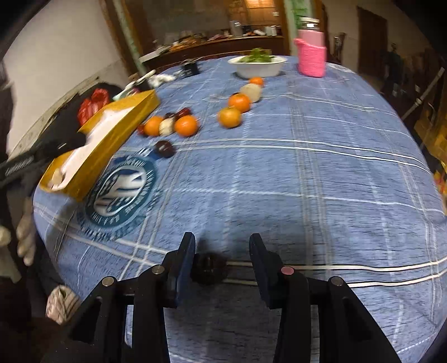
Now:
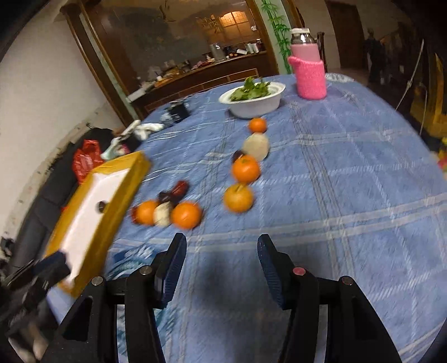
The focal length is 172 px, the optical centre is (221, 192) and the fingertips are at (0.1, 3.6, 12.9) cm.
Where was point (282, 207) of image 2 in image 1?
[263, 128]
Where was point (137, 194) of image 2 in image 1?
[145, 120]
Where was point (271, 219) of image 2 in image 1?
[252, 134]
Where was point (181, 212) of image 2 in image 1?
[182, 121]
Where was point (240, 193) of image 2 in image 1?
[230, 111]
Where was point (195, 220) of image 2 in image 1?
[192, 129]
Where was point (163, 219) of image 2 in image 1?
[166, 128]
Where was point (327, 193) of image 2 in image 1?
[301, 126]
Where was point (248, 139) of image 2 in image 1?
[245, 85]
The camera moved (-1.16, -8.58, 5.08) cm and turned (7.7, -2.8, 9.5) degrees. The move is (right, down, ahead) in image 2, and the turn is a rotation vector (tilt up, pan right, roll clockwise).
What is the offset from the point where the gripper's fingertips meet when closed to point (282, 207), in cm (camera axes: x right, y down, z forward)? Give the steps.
In image 1: (263, 128)
Lens distortion: too large to triangulate
Depth ≈ 18.2 cm
Right of the camera ≈ 6.9 cm
Down from the camera ≈ 1.6 cm
From the fingertips = (right, down, depth) − fingertips = (6.9, 1.6, 18.2) − (0.1, 3.6, 12.9) = (6.8, -2.0, 5.3) cm
Is that point where the fingertips would close? no
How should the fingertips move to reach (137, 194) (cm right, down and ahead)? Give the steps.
In image 1: (145, 120)
Lens distortion: too large to triangulate
Depth ≈ 29.9 cm
Right of the camera ≈ -15.9 cm
Down from the camera ≈ 0.4 cm
From the fingertips = (right, down, depth) − fingertips = (-15.9, 0.4, 29.9) − (0.1, 3.6, 12.9) = (-16.0, -3.2, 17.0) cm
Is that point where the fingertips would close? no
